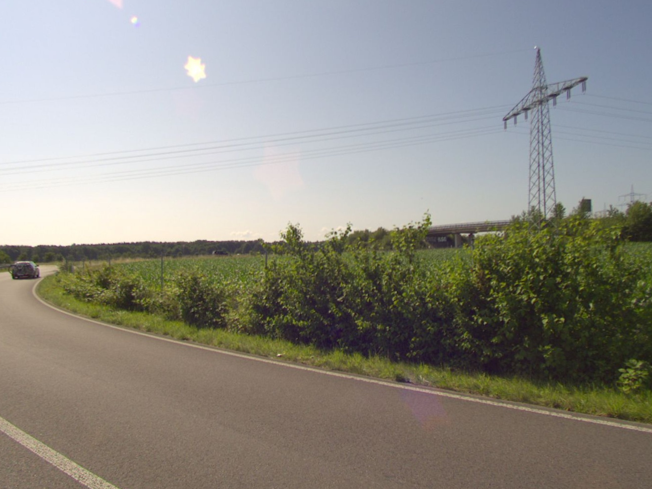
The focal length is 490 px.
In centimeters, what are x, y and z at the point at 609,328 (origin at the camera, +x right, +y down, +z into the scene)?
(382, 111, 698)

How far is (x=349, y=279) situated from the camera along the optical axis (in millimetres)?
9471

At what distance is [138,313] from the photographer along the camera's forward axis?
15159mm

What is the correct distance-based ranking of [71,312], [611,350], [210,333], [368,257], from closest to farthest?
[611,350]
[368,257]
[210,333]
[71,312]

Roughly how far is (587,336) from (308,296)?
4.79m

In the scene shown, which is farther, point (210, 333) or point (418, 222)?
point (210, 333)

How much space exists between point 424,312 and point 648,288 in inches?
117

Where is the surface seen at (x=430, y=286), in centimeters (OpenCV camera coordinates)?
(170, 68, 827)

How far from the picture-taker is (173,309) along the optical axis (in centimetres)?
1345

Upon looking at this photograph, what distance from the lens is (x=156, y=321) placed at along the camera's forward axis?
13.5 metres

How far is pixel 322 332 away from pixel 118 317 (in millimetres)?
7688

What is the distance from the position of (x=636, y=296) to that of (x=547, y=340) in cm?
124

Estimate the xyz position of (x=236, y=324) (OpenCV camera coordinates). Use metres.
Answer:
(-2.08, 1.78, 11.20)

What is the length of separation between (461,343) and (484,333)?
387mm

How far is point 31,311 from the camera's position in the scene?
54.1ft

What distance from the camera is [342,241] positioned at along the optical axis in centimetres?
970

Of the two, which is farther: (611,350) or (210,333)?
(210,333)

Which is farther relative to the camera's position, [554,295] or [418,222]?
[418,222]

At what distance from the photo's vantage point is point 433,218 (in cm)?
857

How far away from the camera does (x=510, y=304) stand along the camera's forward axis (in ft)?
23.4

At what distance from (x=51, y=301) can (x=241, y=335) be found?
12999 mm

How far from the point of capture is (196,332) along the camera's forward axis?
1150 cm

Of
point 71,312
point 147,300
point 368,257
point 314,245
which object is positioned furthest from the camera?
point 71,312
